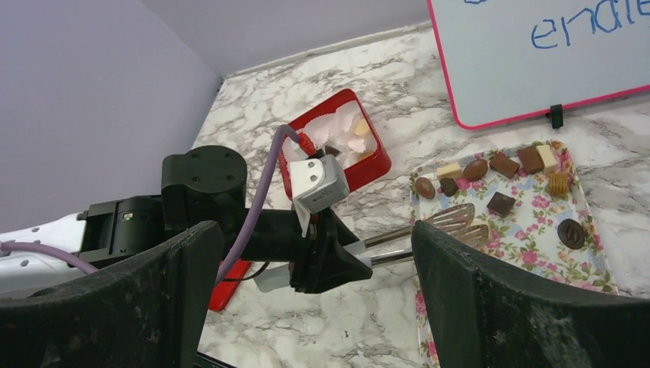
> Which object has the greater depth, point x=113, y=269 or point x=282, y=24?
point x=282, y=24
> How far off is point x=231, y=205 from whoever took this picture, in millimeters? A rough figure will do. Number only.
279
> In terms of depth, which comes first from the camera: point x=601, y=139 or point x=496, y=299?
point x=496, y=299
> Need to know how much deeper point x=541, y=121 is than point x=189, y=259. Use millimeters. A rough figure will do. Number only.
366
> Quick check: how far is point x=541, y=121 from point x=113, y=269, in millimeters? A rough figure will do. Number only.
551
> Measure point x=189, y=259 to point x=231, y=205, straight line. Use millimeters. A rough figure will do. Number only.
169
> What's the as-the-crow-flies distance from point x=496, y=299 to point x=601, y=139, in millimeters? A rough figure will do. Number only.
489
